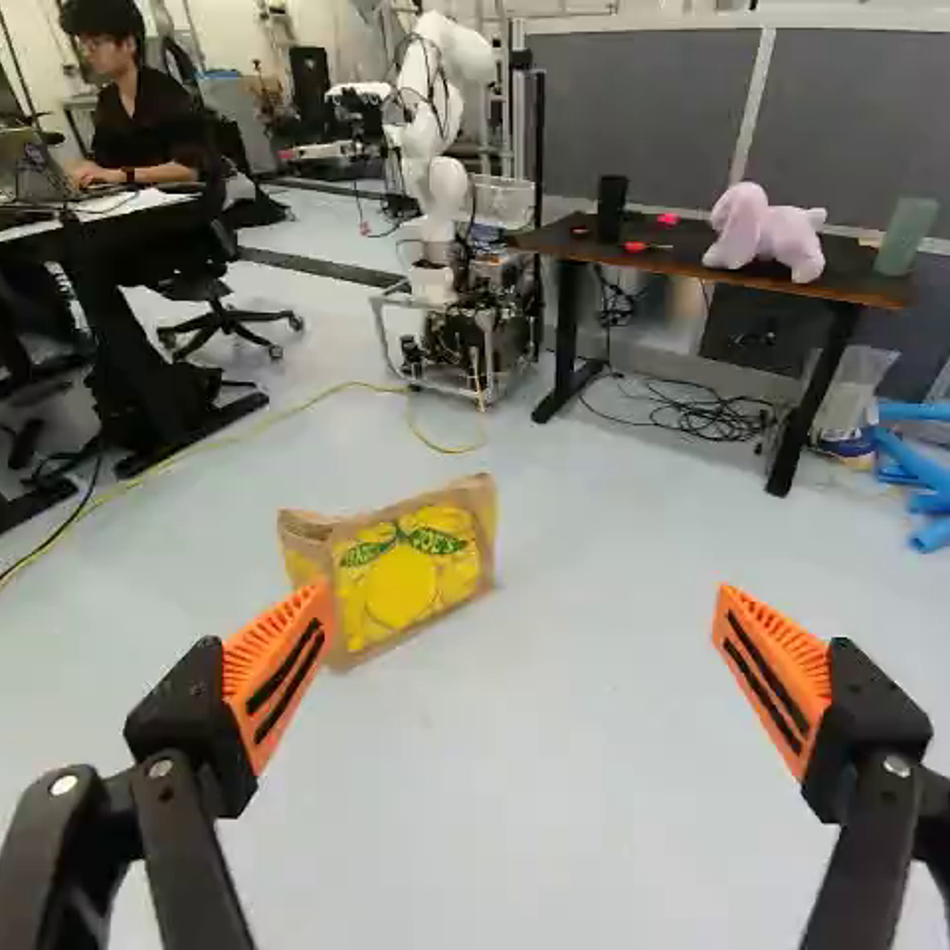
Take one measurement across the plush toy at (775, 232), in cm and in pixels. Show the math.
Physical span ≈ 26.4 cm
Endpoints: (711, 221), (819, 240)
Span in pixels = √((819 - 711)² + (240 - 221)²) = 110 px
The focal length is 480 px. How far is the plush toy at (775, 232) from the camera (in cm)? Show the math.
Depth = focal length × physical span / span in pixels = 480 × 26.4 / 110 = 115.2 cm
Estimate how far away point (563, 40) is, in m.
1.601
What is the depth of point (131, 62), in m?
1.358
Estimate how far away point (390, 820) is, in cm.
84.5
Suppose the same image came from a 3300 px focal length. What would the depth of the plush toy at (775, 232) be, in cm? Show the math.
Depth = focal length × physical span / span in pixels = 3300 × 26.4 / 110 = 792.0 cm
